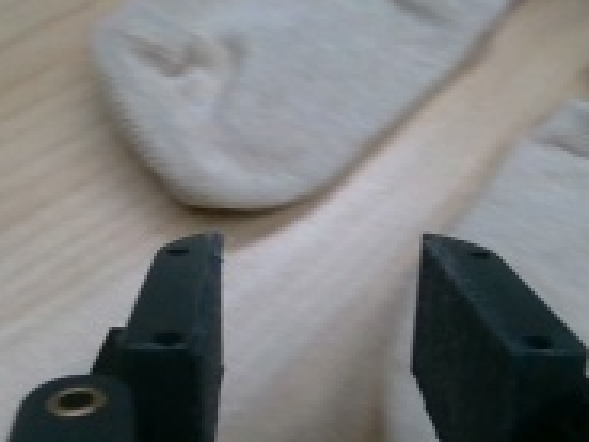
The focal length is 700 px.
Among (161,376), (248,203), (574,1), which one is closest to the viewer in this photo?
(161,376)

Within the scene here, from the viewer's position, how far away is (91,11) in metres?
0.195

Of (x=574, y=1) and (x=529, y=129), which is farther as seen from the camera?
(x=574, y=1)

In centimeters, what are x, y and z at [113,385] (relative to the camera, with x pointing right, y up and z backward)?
(-1.9, -1.7, -7.1)

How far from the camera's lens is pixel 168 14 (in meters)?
0.197

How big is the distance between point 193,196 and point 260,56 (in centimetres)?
5.1

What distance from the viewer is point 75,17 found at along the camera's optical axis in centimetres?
19.3

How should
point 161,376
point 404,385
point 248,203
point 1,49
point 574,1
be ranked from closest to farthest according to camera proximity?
point 161,376
point 404,385
point 248,203
point 1,49
point 574,1

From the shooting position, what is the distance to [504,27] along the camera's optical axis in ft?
0.678

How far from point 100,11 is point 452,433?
15.6cm

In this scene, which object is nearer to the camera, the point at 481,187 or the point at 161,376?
the point at 161,376

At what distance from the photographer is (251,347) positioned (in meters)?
0.142

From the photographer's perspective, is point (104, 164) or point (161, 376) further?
point (104, 164)

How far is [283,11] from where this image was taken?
0.202 metres

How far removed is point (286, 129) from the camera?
0.176 meters

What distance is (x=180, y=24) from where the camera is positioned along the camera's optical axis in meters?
0.195

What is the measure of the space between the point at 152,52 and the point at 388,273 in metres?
0.088

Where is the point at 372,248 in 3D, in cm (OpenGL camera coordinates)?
(1.7, -0.6, -15.8)

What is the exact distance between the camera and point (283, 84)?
0.608 feet

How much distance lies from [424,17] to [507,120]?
0.043m

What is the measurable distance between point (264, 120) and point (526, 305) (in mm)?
107

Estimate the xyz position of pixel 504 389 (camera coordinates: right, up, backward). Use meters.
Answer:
(0.022, -0.018, -0.074)

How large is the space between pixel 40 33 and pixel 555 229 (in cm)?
14.2
